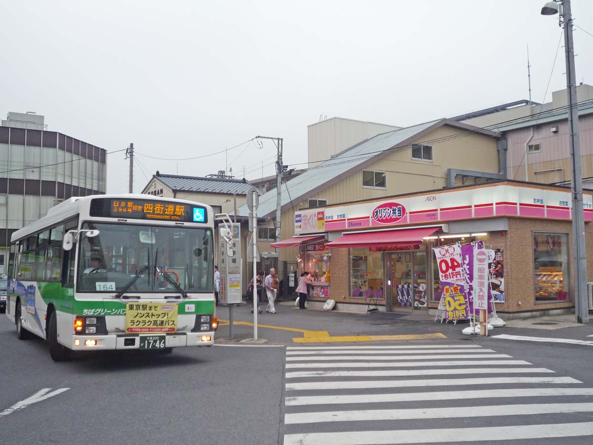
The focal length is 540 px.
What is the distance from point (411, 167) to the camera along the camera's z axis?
31344 mm

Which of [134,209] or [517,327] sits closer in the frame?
[134,209]

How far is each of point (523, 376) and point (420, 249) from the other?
11112 millimetres

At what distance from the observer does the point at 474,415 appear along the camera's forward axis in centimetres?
644

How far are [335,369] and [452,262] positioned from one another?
7.64m

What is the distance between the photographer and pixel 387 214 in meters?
21.1

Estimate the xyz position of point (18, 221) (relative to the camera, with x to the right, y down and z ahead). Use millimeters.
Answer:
(-22571, -60, 43719)

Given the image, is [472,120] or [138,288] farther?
[472,120]

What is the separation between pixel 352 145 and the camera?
37688 millimetres

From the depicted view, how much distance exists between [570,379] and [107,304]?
25.4ft

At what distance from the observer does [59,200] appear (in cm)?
4512

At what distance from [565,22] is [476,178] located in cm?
1710

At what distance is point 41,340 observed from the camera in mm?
14914

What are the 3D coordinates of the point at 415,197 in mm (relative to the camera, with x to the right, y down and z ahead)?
(4408, -944, 19969)

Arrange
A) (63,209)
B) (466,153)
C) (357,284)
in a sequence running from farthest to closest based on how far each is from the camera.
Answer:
(466,153), (357,284), (63,209)

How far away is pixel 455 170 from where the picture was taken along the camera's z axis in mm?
31547

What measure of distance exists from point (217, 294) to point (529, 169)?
18.8m

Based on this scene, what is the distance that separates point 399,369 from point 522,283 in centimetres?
918

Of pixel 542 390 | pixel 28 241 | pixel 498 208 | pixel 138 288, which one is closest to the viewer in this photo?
pixel 542 390

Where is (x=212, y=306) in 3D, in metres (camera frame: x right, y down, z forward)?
(-1.62, 1.61, 10.34)

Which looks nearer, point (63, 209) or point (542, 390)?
point (542, 390)

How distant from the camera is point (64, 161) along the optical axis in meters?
45.8

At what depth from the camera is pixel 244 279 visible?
30828 mm
